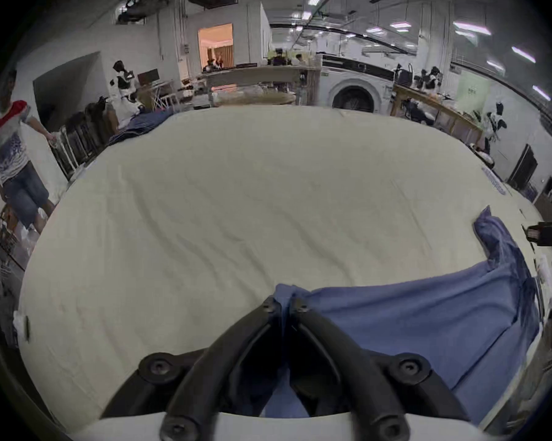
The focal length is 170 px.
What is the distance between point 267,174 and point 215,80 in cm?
131.3

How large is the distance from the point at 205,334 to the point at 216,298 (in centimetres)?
4.2

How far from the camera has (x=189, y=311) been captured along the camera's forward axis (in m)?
0.16

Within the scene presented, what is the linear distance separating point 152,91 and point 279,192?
4.79m

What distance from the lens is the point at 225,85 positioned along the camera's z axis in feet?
3.53

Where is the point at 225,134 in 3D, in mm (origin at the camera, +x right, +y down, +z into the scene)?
(-140, -233, 428)

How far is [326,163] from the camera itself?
33.5 centimetres

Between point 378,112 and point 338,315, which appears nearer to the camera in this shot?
point 338,315

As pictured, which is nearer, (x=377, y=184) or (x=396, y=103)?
(x=377, y=184)

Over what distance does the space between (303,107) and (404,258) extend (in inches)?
27.22

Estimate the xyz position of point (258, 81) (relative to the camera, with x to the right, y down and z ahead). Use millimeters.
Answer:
(-144, -1061, 1054)

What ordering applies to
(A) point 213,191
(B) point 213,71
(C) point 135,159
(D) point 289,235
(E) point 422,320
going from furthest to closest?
1. (B) point 213,71
2. (C) point 135,159
3. (A) point 213,191
4. (D) point 289,235
5. (E) point 422,320

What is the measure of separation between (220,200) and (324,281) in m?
0.19

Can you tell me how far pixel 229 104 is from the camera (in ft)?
4.18

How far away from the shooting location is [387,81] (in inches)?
33.42

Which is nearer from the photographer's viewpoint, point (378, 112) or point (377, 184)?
point (377, 184)

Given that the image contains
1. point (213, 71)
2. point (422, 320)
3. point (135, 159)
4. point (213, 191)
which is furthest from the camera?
point (213, 71)

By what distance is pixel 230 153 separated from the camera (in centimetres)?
35.6

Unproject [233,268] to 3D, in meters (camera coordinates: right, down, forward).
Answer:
(-0.049, 0.055, 0.192)

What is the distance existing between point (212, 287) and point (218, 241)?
60 millimetres

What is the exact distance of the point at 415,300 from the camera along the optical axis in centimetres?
12.9

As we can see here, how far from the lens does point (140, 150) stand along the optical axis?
405 millimetres

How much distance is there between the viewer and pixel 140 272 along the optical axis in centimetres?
17.9
